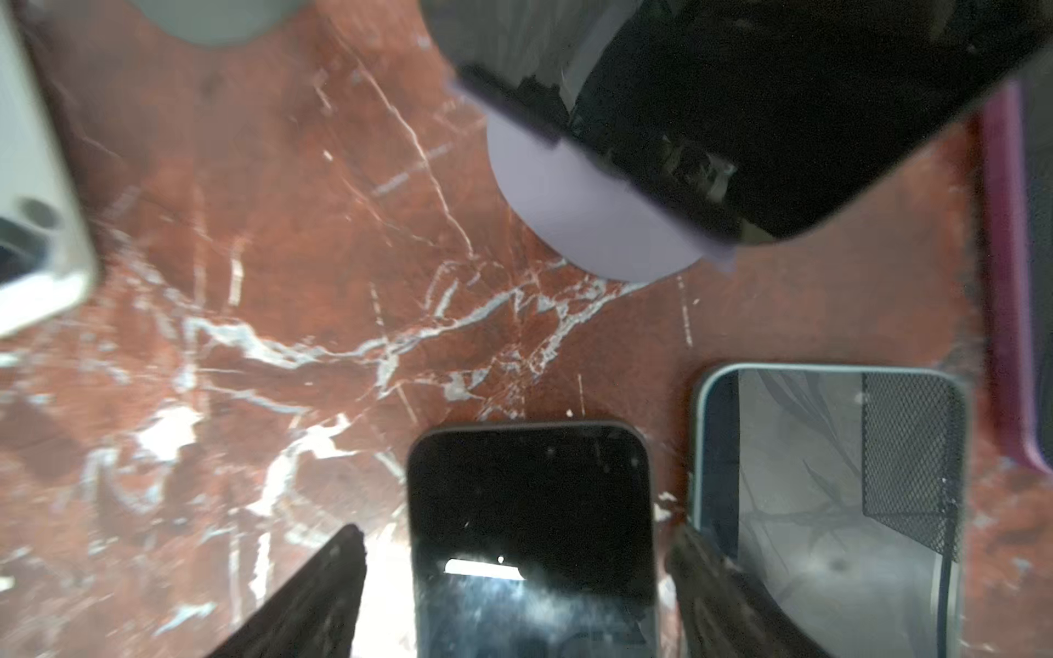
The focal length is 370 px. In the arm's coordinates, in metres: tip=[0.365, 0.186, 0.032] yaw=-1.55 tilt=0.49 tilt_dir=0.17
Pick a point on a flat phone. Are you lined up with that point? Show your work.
Flat phone: pixel (529, 484)
Spot straight below the gripper: (520, 519)
Gap right in the picture: about 0.002 m
Gap up in the picture: about 0.010 m
Picture right, in the arm's axes = (cos(yaw), sin(yaw)) = (cos(-1.55), sin(-1.55)) = (0.021, -1.000)
Picture up, in the arm's axes = (-sin(yaw), cos(yaw)) = (1.000, 0.021)
Move = gap right * picture right + gap up * picture up = 0.002 * (0.021, -1.000) + 0.010 * (1.000, 0.021) = (0.010, -0.002) m
Goal = tip + move = (0.365, 0.186) + (0.010, -0.002) = (0.375, 0.184) m
Distance to move = sqrt(0.010^2 + (-0.002)^2) = 0.010 m
Lined up (within 0.02 m)? 0.010 < 0.02, so yes
